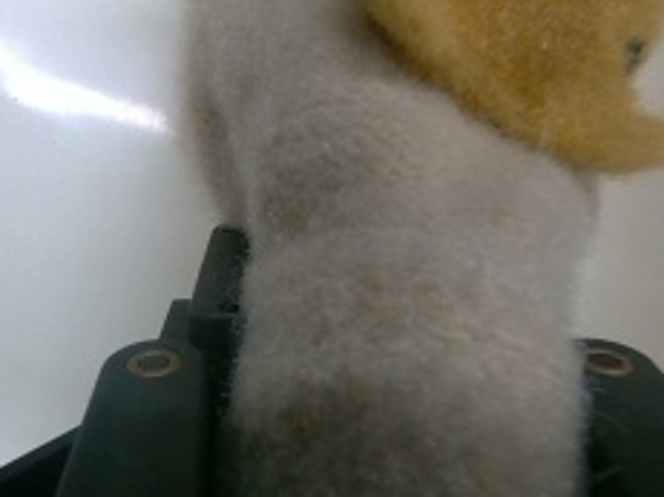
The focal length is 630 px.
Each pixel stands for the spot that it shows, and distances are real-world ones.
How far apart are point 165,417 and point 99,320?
8.8 centimetres

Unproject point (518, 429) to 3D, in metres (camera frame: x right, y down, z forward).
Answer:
(0.019, 0.019, 0.065)

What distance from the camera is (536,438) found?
6.5 cm

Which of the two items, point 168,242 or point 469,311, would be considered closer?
point 469,311

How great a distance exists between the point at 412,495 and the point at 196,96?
0.13 meters

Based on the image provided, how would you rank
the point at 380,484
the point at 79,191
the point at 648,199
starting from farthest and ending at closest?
the point at 648,199
the point at 79,191
the point at 380,484

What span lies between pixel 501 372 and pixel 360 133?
0.110 feet

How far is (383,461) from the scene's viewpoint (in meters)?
0.06

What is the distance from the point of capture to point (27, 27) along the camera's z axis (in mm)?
155

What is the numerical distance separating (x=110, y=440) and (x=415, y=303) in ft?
0.12

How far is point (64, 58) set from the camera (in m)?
0.16

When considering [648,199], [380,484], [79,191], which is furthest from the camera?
[648,199]

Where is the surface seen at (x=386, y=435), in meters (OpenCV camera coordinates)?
(0.005, 0.019, 0.063)

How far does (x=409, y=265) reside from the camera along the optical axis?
7.1cm

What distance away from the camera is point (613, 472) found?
63mm

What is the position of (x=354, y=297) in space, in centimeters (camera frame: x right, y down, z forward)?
(0.2, 0.6, 7.1)

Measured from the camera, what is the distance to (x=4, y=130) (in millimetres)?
149

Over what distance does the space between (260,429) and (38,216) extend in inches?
4.15

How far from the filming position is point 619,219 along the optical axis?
0.20m

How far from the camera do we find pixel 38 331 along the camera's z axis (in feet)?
0.47

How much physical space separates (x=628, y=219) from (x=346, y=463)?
17.1 cm

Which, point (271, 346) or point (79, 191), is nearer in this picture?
point (271, 346)

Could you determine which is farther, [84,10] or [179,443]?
[84,10]
